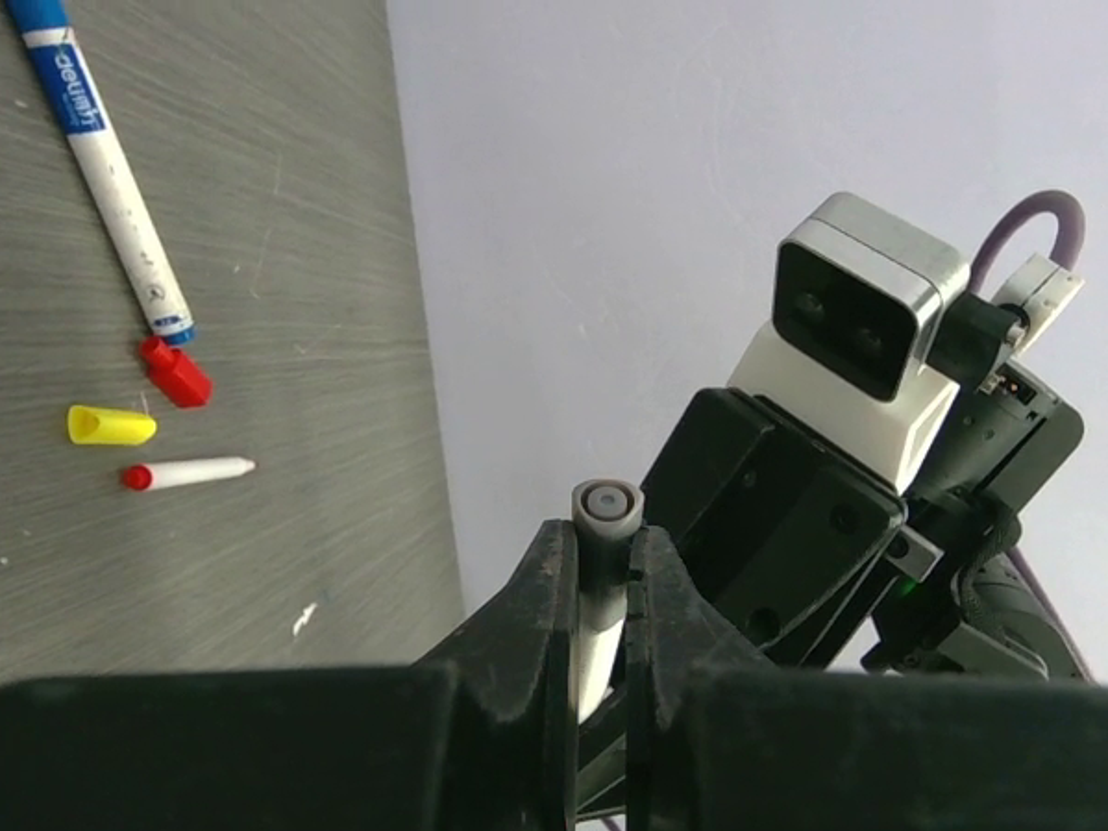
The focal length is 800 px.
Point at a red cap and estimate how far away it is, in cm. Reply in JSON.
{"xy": [178, 378], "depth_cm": 31.1}
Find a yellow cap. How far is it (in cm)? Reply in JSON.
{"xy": [97, 424], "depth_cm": 26.7}
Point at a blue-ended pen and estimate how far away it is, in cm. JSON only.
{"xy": [135, 221], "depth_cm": 29.2}
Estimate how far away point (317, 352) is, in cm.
46.0
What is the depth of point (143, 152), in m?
0.32
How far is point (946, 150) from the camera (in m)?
0.66
